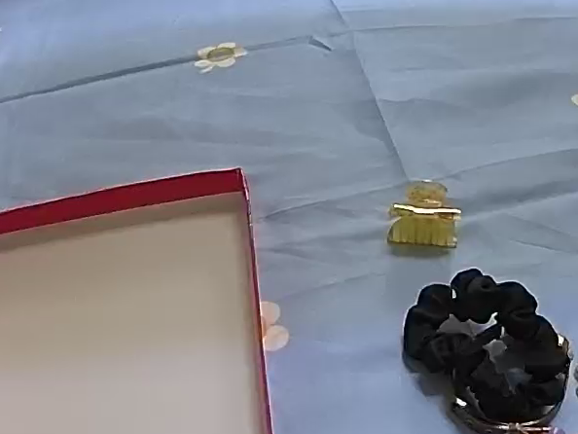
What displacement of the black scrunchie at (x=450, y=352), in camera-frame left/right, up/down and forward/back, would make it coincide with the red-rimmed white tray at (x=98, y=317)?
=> left by 19.1 cm; up by 1.3 cm; forward by 3.7 cm
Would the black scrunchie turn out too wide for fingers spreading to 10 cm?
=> no
